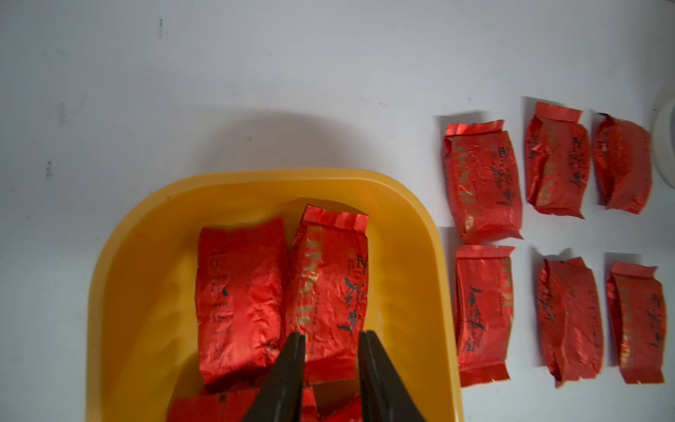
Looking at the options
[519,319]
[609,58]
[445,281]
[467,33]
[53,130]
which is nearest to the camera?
[445,281]

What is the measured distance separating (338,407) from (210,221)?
5.61 inches

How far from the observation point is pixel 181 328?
15.1 cm

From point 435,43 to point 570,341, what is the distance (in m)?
0.276

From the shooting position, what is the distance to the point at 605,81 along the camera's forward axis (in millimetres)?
275

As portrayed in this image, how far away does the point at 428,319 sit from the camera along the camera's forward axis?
13.6 cm

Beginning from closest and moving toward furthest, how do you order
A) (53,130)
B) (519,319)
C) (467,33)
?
(53,130)
(519,319)
(467,33)

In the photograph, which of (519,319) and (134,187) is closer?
(134,187)

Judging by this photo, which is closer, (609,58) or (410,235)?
(410,235)

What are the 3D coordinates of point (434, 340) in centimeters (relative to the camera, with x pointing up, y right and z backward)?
(-7.1, 5.6, -13.2)

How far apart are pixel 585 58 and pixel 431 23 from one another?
0.201 metres

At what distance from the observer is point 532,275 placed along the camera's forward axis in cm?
22.4

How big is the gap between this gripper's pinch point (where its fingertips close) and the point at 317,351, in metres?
0.057

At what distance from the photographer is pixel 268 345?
0.145 metres

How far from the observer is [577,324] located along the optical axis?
202mm

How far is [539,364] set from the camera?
216 millimetres

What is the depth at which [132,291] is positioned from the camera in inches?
4.51

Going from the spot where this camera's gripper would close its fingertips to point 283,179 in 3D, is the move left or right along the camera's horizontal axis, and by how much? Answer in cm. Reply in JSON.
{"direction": "left", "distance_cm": 2.5}

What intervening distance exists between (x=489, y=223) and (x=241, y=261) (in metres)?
0.194

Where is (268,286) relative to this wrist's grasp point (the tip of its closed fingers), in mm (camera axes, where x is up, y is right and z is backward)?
(3, -41, -54)

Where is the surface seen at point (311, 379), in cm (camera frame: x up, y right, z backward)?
(-9.5, -1.3, -13.9)

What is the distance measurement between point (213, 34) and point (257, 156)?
0.094m

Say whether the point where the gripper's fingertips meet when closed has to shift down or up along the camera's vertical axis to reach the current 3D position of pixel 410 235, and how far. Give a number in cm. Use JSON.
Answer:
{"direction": "up", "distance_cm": 3.4}

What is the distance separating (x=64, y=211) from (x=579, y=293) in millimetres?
396

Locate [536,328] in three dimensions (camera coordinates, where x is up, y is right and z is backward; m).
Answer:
(-0.106, 0.188, -0.219)

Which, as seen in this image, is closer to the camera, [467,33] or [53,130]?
[53,130]

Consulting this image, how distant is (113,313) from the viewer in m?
0.103
